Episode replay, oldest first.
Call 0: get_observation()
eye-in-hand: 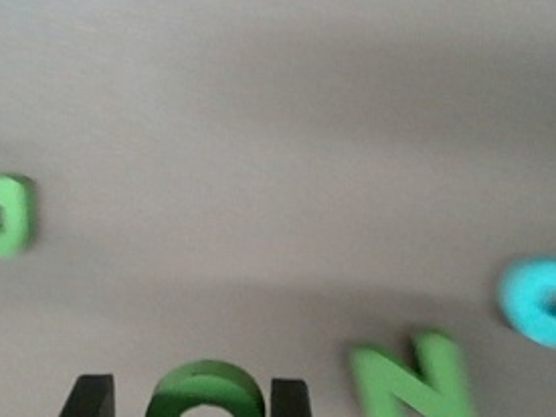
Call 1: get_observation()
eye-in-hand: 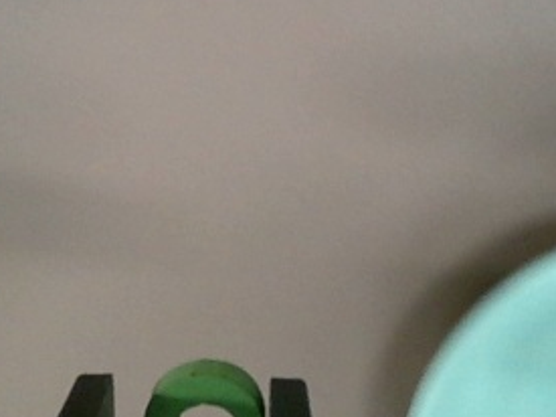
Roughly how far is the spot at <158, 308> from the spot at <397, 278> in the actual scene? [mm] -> 94 millimeters
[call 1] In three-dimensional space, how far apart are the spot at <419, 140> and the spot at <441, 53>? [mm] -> 33 millimeters
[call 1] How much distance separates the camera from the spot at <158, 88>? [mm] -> 282 millimeters
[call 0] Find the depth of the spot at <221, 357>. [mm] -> 251 millimeters
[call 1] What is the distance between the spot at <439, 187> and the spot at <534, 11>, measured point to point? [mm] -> 71 millimeters
